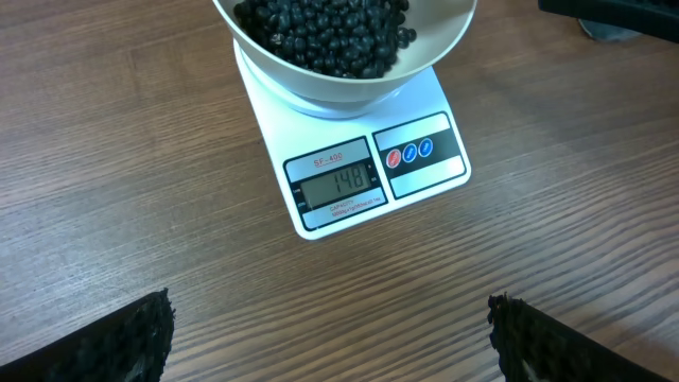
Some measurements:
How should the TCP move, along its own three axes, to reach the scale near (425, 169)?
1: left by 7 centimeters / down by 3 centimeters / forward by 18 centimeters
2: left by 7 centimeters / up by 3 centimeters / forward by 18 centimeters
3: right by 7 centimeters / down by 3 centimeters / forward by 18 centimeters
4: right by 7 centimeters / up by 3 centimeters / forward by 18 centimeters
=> 3
